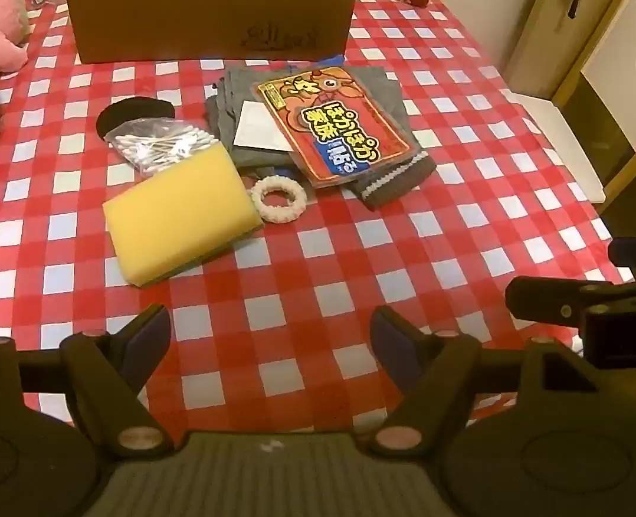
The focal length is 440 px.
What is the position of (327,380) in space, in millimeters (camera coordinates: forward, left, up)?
(309, -8, -88)

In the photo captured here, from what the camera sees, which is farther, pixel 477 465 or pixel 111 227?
pixel 111 227

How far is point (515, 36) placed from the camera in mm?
1087

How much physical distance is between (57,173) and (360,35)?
1.435 ft

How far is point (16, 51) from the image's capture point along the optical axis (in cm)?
42.1

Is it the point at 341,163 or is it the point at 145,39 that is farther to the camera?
the point at 145,39

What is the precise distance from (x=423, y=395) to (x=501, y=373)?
0.092 feet

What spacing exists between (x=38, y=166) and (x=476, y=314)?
43.8 centimetres

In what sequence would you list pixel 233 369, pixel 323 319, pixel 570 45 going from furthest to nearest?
pixel 570 45 → pixel 323 319 → pixel 233 369

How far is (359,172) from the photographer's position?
14.59 inches

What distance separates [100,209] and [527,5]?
1212mm

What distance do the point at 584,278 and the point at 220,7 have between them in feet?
1.60

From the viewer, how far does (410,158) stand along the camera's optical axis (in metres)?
0.41

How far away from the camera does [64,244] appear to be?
13.19 inches

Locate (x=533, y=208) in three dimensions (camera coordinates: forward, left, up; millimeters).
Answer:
(430, -232, 47)

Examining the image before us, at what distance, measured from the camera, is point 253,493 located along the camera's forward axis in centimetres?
5.4

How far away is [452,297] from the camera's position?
0.36 metres

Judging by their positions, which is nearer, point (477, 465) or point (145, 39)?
point (477, 465)

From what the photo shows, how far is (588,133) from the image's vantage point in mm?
1320

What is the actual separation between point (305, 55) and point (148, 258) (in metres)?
0.34

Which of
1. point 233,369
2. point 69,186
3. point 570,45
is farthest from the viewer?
point 570,45

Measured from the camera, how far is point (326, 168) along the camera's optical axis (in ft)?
1.21

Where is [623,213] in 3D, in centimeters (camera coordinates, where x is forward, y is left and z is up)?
(103.8, -88.5, 9.7)
